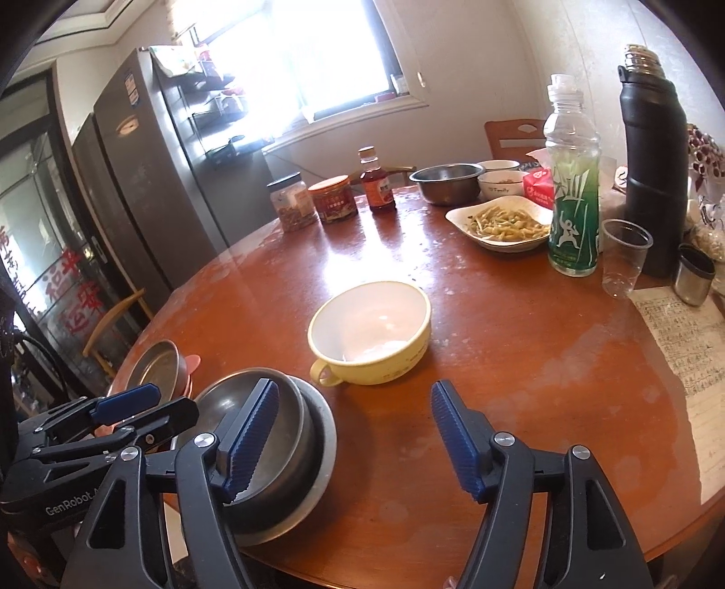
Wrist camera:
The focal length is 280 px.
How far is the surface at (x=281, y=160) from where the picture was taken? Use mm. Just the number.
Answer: 1370
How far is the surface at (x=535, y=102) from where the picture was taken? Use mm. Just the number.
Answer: 887
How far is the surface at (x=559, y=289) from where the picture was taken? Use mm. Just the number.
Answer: 258
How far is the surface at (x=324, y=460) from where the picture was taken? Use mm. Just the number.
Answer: 154
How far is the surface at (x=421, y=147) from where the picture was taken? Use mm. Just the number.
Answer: 1209
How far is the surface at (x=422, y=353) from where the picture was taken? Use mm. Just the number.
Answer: 228
